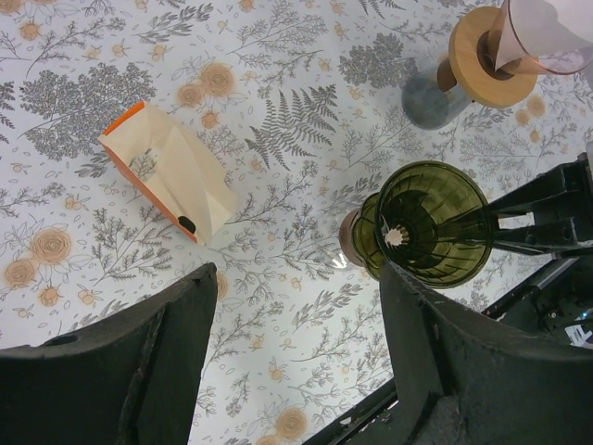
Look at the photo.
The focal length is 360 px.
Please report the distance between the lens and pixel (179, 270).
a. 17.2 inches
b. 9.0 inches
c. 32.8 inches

a

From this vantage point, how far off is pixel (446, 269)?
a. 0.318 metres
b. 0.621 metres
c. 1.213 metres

a

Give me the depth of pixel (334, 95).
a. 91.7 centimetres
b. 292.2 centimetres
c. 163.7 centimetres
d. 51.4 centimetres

d

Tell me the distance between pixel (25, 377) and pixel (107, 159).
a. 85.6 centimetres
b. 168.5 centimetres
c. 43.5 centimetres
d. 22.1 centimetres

c

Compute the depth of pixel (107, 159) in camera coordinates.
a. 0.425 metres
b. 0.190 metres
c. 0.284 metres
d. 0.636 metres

a

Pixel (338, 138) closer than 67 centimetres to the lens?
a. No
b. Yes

b

